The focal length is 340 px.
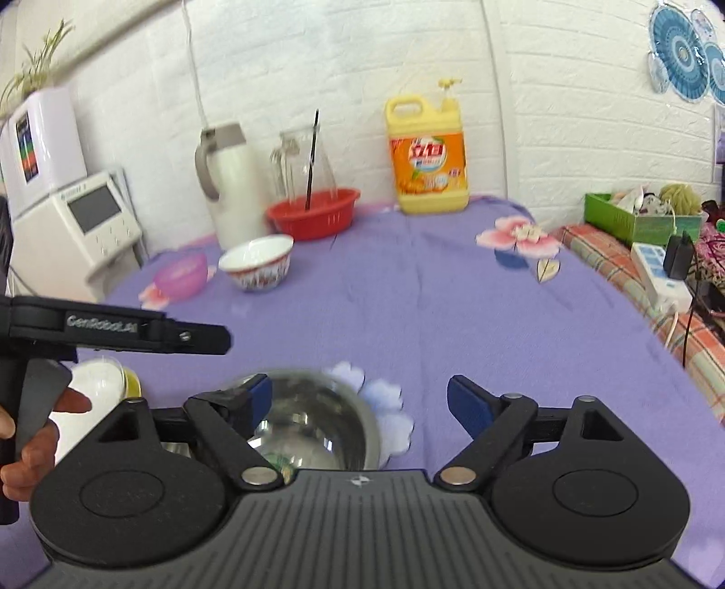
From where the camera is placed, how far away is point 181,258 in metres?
0.686

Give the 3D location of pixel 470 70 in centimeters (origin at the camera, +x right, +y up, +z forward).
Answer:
(23.0, 48.4, 58.2)

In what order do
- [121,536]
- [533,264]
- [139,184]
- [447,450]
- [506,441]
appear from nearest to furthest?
[121,536], [506,441], [447,450], [533,264], [139,184]

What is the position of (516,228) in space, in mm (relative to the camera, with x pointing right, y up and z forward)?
(253, 112, 509)

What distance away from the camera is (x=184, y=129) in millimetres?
660

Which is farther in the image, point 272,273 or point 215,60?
point 215,60

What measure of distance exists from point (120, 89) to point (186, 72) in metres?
0.221

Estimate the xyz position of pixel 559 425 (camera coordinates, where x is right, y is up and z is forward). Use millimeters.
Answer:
(55, -36, 78)

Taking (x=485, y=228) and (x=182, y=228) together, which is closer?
(x=485, y=228)

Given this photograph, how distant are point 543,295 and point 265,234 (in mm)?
527

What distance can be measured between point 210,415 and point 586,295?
1.219ft

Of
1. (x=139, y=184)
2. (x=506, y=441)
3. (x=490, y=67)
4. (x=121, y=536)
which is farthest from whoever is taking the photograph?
(x=139, y=184)

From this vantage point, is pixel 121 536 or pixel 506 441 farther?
pixel 506 441

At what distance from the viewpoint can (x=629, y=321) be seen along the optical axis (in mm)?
263

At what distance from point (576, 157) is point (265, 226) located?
74.0 centimetres

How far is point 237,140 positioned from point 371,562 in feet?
2.259

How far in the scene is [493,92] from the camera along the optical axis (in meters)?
0.601

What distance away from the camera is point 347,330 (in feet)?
1.147

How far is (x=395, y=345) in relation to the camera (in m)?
0.314

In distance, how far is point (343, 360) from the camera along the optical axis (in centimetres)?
30.8

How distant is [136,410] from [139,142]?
89.7 centimetres

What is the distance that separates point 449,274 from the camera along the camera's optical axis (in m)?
0.411

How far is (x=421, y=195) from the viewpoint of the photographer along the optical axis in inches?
24.53
